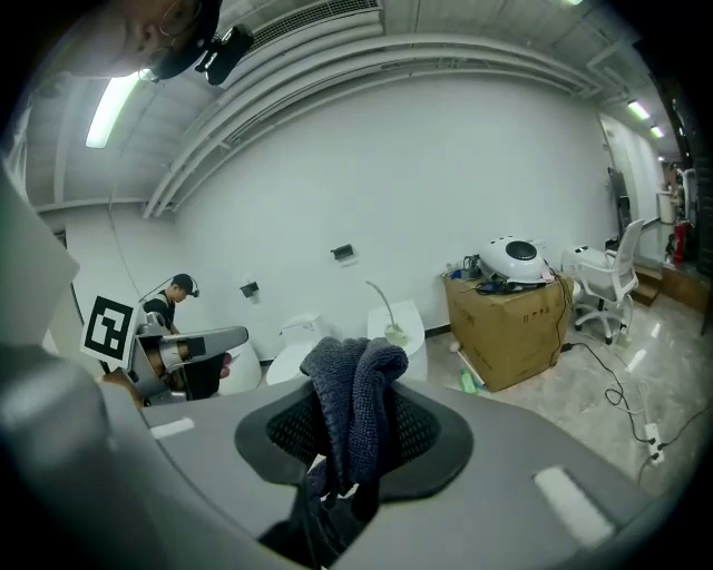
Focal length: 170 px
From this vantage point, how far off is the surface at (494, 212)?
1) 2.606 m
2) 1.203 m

2) 1.203 m

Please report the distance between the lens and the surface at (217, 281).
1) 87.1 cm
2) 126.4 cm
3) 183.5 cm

3) 183.5 cm

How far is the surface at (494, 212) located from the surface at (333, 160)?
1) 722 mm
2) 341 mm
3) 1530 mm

3) 1530 mm

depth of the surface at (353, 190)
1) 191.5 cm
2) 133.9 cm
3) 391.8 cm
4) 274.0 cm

2) 133.9 cm

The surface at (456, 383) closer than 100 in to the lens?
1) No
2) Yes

2) Yes

